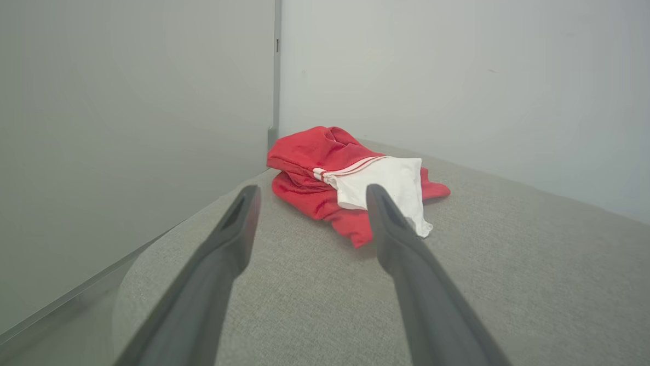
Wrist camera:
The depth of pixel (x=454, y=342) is 0.054 m.
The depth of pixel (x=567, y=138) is 0.562 m.
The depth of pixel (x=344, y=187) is 0.298 m.
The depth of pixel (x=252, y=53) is 0.753 m.
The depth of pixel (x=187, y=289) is 0.063 m.
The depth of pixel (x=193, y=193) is 0.738 m.
